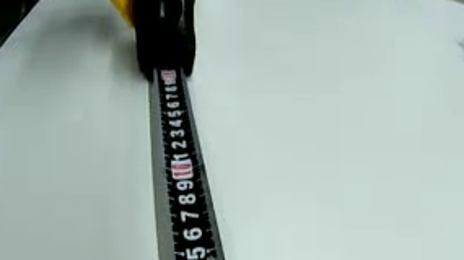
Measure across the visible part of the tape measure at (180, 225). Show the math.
Real size ≈ 2.8 cm
Opposite edges: (157, 231), (214, 218)
Size in pixels = √((214 - 157)² + (231 - 218)²) = 58 px
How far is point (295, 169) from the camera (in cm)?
19.7
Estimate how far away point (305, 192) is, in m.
0.18
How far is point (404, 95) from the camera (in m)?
0.26
